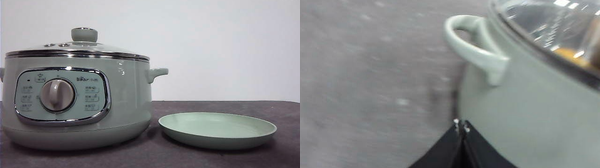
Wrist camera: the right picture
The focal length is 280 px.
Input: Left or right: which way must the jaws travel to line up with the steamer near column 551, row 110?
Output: right
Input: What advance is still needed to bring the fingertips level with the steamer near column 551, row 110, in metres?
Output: 0.047 metres
